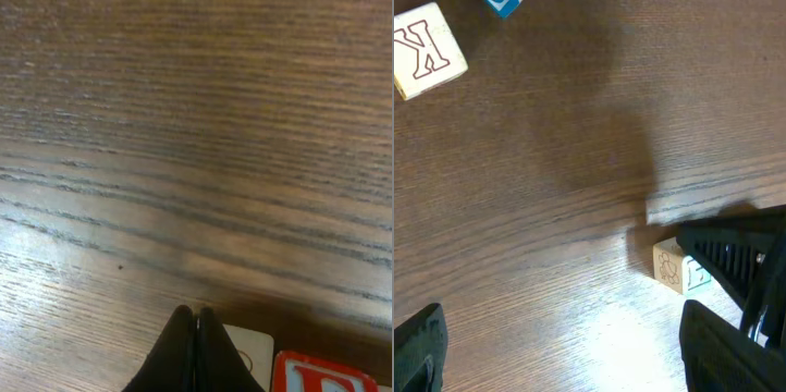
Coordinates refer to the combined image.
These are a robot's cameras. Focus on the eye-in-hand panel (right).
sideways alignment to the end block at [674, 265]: 7.6 centimetres to the right.
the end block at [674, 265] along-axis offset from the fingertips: 12.8 centimetres.
